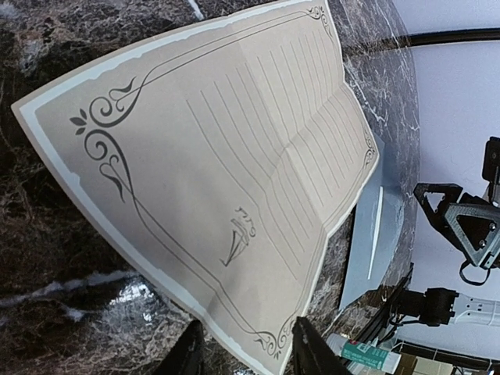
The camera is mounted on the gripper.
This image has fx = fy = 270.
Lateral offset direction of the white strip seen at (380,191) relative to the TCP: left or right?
right
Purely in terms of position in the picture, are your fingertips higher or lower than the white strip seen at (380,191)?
Lower.
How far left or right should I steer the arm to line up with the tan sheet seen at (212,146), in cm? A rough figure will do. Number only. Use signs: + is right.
-2
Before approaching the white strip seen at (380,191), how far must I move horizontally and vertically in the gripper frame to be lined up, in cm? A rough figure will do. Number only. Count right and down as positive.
(19, 5)
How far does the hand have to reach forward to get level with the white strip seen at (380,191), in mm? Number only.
247
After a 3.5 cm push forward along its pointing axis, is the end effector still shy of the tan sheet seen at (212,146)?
Yes.
